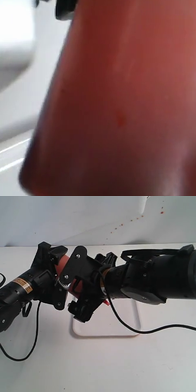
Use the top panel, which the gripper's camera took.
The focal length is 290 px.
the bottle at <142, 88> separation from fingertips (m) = 0.04
